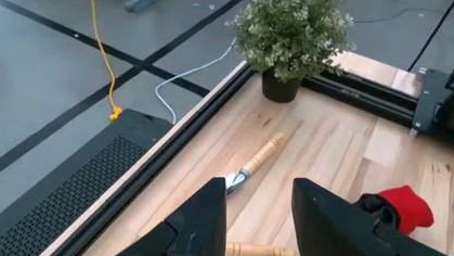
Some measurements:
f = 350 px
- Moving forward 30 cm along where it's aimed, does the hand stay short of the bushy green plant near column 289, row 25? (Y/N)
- Y
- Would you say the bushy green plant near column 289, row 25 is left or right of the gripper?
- Right
